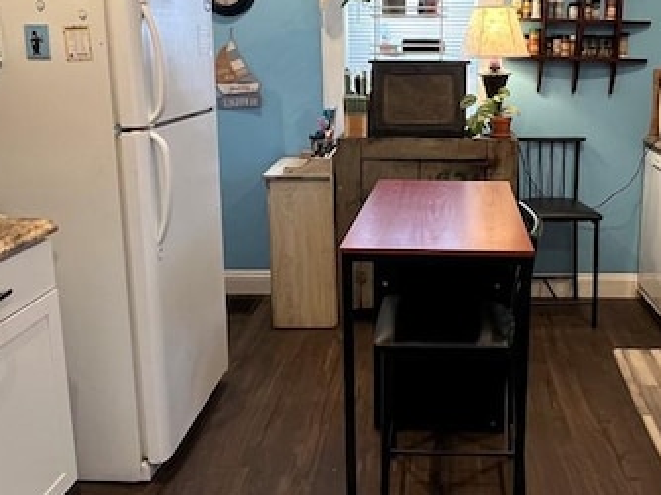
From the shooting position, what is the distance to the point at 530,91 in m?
3.57

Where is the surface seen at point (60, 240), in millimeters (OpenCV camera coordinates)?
(-827, -32, 2210)

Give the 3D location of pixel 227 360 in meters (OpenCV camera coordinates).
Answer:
(-0.43, 0.48, 3.05)

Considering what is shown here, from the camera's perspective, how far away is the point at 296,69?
3.74 m

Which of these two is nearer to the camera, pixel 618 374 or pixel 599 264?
pixel 618 374

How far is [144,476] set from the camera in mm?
2441

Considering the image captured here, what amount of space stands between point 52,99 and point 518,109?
8.05 ft

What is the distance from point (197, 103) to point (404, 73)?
47.1 inches

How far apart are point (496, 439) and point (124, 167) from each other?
1633 mm

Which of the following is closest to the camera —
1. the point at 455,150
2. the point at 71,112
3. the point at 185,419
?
the point at 71,112

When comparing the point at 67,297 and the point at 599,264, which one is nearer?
the point at 67,297

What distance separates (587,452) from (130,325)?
167 centimetres

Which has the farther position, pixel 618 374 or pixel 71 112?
pixel 618 374

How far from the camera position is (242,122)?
3868 millimetres

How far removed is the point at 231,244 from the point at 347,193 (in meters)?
0.98

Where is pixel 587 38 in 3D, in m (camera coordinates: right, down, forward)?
(1.42, -1.16, 3.40)

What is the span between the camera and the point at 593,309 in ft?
11.3

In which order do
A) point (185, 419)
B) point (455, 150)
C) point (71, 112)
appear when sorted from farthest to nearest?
point (455, 150)
point (185, 419)
point (71, 112)

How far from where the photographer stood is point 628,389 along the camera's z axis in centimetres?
277

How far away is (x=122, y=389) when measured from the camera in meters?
2.33

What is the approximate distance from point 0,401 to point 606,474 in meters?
1.88

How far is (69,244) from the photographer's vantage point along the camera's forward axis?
2.21m

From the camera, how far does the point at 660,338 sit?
323cm
